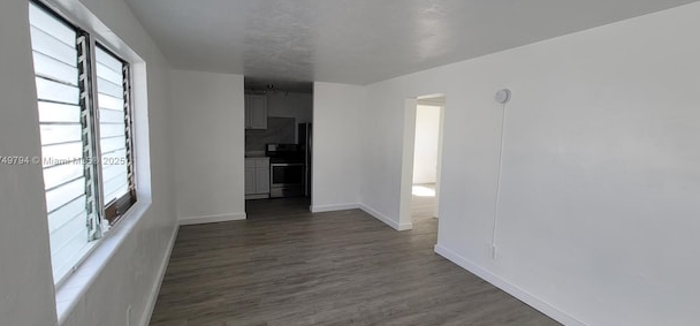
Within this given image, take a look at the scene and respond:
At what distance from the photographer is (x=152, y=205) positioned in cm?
253

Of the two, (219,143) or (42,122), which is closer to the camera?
(42,122)

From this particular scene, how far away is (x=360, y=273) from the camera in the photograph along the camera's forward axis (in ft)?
10.3

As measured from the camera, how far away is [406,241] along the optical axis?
4.10 meters

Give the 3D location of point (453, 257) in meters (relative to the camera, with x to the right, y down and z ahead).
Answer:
(1.15, 1.05, 3.50)

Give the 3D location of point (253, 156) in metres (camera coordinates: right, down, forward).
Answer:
(-2.03, -0.15, 6.56)

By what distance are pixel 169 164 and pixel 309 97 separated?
3.84 m

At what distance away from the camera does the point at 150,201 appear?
250 centimetres

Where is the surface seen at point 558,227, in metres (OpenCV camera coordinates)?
(1.61, 0.50, 2.44)

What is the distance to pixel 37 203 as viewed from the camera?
956 millimetres

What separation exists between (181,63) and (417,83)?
2.93 metres

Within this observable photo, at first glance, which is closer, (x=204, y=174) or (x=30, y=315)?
(x=30, y=315)

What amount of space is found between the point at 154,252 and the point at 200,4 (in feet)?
6.72

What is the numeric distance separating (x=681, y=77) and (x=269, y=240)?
3910mm

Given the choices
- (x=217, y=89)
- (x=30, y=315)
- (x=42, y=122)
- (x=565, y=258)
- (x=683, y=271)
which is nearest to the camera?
(x=30, y=315)

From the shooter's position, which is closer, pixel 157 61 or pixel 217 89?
pixel 157 61

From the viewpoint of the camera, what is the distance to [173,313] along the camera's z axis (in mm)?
2371

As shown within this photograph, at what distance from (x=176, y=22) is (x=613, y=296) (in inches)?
140

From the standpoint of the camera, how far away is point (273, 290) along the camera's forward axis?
2766 millimetres

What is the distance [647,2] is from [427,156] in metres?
7.14

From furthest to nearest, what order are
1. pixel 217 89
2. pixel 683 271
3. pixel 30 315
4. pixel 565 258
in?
pixel 217 89 > pixel 565 258 > pixel 683 271 > pixel 30 315

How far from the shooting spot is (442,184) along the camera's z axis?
11.9 ft

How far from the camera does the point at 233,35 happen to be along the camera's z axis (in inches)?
97.2
